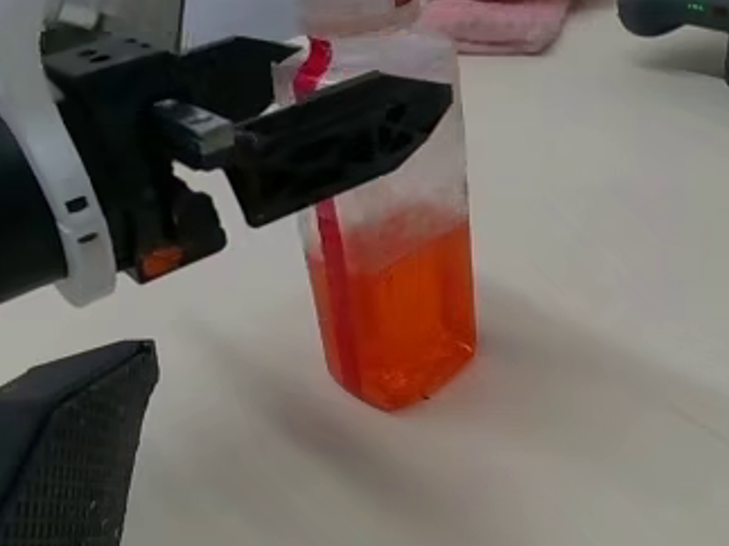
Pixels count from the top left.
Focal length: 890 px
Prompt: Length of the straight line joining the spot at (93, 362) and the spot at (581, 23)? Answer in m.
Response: 0.697 m

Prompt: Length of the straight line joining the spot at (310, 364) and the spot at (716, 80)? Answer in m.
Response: 0.375 m

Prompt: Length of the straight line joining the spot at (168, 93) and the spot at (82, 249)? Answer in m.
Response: 0.051 m

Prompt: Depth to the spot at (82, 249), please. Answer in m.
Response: 0.239 m

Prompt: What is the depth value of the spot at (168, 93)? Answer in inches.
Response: 10.0 in

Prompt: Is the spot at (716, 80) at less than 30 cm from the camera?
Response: No

